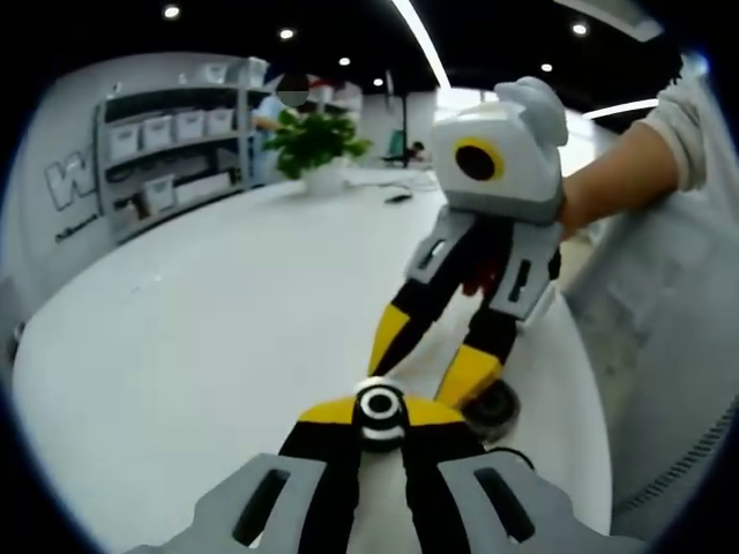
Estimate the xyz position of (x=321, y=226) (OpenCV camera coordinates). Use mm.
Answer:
(-105, -110, 459)

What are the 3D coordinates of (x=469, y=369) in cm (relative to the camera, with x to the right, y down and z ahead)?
(4.6, 4.2, 10.9)

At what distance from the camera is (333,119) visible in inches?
25.87

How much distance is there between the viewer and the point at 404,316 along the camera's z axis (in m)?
0.15

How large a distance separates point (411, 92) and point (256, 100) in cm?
360.2

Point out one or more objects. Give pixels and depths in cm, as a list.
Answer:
- metal wheel (379, 406): 12.4 cm

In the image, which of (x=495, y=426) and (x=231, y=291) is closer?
(x=495, y=426)

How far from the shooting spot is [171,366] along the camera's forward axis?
0.15 metres

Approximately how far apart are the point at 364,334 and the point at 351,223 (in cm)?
32.0

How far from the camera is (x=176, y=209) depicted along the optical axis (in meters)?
1.54

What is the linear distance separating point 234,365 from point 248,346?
2.2cm

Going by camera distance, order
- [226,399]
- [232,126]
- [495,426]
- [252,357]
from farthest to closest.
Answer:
[232,126] → [252,357] → [226,399] → [495,426]

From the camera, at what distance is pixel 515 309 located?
108 millimetres

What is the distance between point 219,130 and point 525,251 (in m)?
2.52

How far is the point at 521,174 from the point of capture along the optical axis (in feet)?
0.33

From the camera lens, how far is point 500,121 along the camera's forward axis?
0.09 metres

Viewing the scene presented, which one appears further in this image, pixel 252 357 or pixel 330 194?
pixel 330 194

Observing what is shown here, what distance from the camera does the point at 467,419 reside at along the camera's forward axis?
109mm
